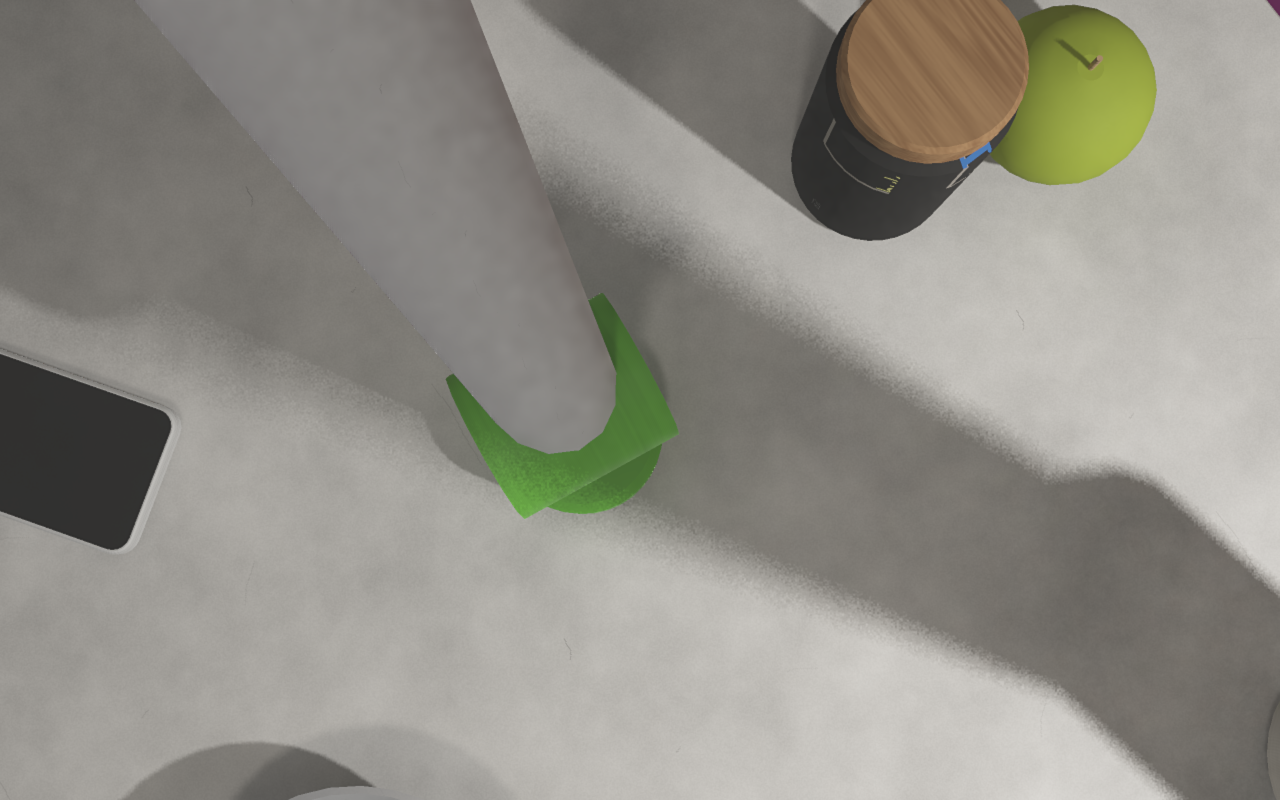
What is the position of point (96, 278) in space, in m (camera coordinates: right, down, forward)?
(-0.248, -0.055, 0.568)

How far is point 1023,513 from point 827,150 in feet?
0.63

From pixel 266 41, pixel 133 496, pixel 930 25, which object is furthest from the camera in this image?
pixel 133 496

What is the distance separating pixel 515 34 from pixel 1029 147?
23.7cm

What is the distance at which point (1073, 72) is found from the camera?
505 millimetres

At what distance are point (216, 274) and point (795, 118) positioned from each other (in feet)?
0.90

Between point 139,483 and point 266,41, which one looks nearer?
point 266,41

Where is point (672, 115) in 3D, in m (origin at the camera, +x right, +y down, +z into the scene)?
(0.015, -0.131, 0.575)

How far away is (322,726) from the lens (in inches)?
21.60

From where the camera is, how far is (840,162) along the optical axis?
19.01 inches

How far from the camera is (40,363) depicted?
1.828 ft

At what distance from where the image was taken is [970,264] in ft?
1.86

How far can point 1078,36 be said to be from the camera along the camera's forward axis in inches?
20.00

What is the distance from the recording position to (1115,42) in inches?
20.00

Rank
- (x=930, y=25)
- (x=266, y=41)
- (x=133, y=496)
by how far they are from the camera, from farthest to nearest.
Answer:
(x=133, y=496), (x=930, y=25), (x=266, y=41)

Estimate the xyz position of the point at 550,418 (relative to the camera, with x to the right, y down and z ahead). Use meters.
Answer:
(-0.025, 0.005, 0.346)

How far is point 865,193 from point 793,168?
0.236 feet

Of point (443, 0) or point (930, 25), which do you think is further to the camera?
point (930, 25)

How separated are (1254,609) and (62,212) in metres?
0.57

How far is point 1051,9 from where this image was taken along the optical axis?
0.53 metres

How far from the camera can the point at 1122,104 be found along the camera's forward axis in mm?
508

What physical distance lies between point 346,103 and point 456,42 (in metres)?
0.02
